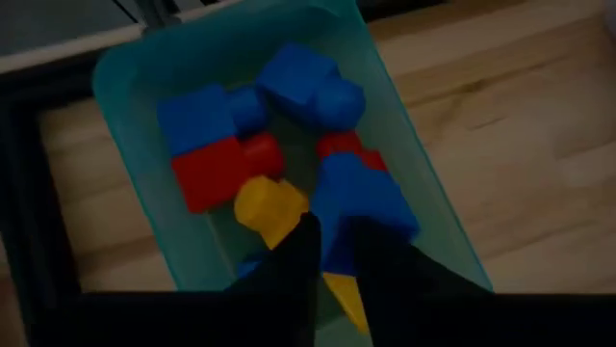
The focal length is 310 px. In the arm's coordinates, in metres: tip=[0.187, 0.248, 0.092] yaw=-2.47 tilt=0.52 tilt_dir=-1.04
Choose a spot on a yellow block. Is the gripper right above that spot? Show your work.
Yellow block: at (270, 206)
Spot straight below the gripper: (339, 230)
Offset right in the image ≈ -0.025 m
Offset up in the image ≈ 0.011 m
Image right, in the arm's axes = (cos(yaw), sin(yaw)) = (cos(-2.47), sin(-2.47)) = (-0.783, -0.622)
Image up, in the arm's axes = (-sin(yaw), cos(yaw)) = (0.622, -0.783)
Move = offset right * image right + offset up * image up = -0.025 * (-0.783, -0.622) + 0.011 * (0.622, -0.783) = (0.026, 0.007) m
Goal = tip + move = (0.187, 0.248) + (0.026, 0.007) = (0.213, 0.255) m
Length of the move = sqrt(0.026^2 + 0.007^2) = 0.027 m
Lined up (within 0.02 m)? 0.027 >= 0.02, so no
